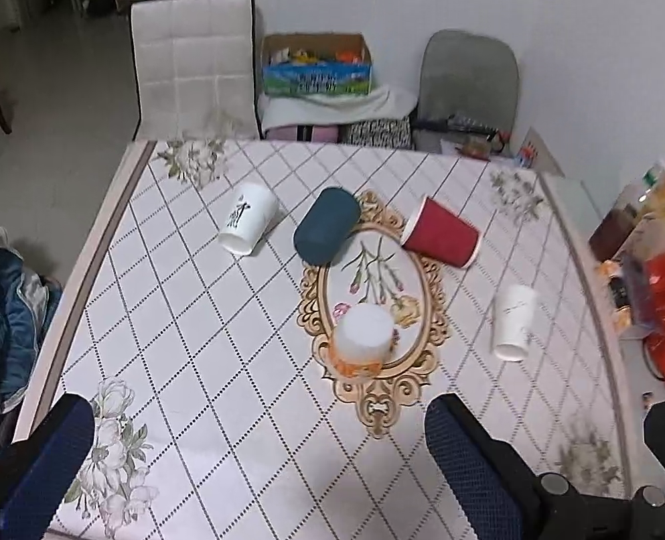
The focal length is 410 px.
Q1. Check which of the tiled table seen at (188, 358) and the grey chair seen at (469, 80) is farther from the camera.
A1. the grey chair

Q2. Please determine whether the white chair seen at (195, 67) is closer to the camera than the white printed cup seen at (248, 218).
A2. no

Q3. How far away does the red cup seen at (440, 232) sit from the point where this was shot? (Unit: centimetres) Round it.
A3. about 59 cm

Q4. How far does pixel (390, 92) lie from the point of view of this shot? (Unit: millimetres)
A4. about 1297 mm

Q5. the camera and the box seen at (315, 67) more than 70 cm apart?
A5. yes

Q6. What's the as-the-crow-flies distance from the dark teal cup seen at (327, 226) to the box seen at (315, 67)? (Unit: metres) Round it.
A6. about 0.81 m

